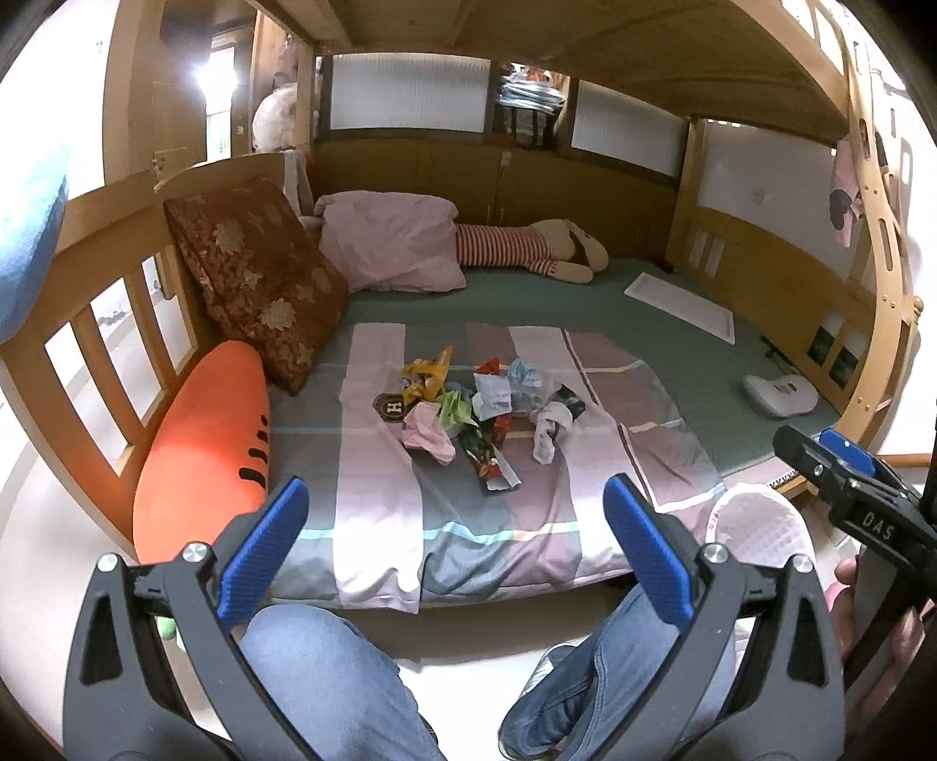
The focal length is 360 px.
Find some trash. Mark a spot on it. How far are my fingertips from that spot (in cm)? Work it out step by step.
Where the fingertips would meet: at (453, 472), depth ≈ 13.1 cm
Trash: at (421, 429), depth ≈ 56.8 cm
Forward = object depth - fingertip depth = 56.8 - 13.1 = 43.7 cm
Right of the fingertips ≈ -5.2 cm
Down from the fingertips ≈ 4.7 cm
Straight-line distance = √(forward² + right² + down²) = √(43.7² + (-5.2)² + 4.7²) = 44.3 cm
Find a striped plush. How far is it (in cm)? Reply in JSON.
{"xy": [479, 244], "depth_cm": 128.4}
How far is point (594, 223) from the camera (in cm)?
161.9
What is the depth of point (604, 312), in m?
1.11
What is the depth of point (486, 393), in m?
0.61
